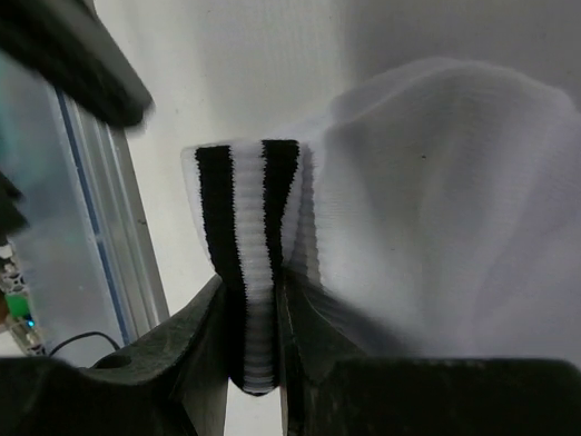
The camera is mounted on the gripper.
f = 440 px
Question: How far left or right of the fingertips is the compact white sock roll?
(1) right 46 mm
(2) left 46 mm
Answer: 1

